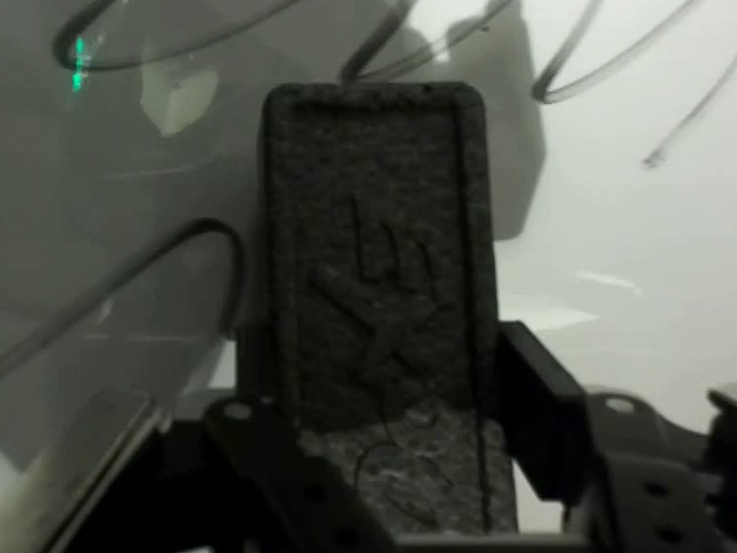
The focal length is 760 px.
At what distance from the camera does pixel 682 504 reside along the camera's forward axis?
10.1cm

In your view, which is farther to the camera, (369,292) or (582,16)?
(582,16)

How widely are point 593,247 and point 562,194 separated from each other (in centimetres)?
1.9

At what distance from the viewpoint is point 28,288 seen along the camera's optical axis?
7.61 inches

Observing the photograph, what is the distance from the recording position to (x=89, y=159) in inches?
7.83

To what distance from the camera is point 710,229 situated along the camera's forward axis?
10.02 inches

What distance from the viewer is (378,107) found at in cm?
17.2

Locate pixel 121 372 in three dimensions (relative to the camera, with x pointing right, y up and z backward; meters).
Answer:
(-0.067, -0.026, -0.200)

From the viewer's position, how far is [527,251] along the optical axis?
236mm

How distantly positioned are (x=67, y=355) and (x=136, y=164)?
56mm

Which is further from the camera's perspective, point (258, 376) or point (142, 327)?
point (142, 327)

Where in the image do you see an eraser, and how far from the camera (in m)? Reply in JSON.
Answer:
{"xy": [383, 262], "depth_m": 0.165}

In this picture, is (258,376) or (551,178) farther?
(551,178)

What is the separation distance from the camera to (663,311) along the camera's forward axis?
24.9cm

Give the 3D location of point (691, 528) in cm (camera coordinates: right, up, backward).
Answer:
(3.8, -3.0, -9.6)

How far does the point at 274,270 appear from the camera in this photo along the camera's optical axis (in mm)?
160

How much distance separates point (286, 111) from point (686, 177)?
0.470ft
